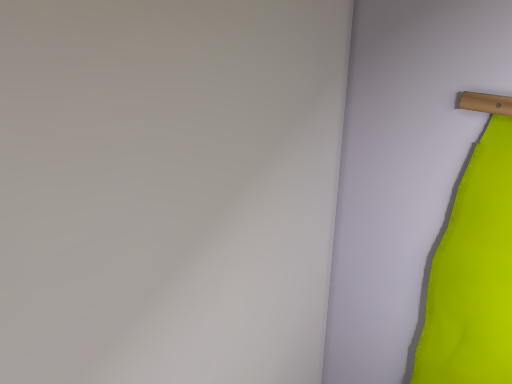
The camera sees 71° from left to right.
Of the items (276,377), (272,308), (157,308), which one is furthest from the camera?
(276,377)

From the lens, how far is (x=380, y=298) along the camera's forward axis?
1294mm

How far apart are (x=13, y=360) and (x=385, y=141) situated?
0.996m

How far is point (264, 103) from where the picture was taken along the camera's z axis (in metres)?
0.824

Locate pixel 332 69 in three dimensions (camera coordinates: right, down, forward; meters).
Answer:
(0.211, -0.337, 0.989)

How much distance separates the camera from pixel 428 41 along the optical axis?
0.879 m

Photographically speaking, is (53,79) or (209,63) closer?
(53,79)

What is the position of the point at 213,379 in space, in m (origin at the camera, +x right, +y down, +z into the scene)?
(-0.121, 0.534, 1.023)

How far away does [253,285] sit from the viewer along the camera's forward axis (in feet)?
3.370

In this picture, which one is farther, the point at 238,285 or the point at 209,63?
the point at 238,285

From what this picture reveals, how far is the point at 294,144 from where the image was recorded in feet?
3.161

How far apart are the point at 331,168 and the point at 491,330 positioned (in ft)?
2.072

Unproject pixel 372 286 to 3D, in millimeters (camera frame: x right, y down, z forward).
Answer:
(421, 342, 1299)

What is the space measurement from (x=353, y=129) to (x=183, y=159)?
0.619m

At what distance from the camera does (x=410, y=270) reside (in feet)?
3.815

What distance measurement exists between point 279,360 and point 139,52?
45.48 inches

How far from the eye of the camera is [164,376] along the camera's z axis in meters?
0.858

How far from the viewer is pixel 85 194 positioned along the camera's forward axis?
574 mm

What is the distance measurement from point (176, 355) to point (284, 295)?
0.433 metres

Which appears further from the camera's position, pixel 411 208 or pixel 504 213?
pixel 411 208

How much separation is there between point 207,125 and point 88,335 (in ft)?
1.487

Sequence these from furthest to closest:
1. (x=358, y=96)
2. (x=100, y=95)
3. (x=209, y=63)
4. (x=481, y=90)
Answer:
(x=358, y=96), (x=481, y=90), (x=209, y=63), (x=100, y=95)

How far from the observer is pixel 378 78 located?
998 mm
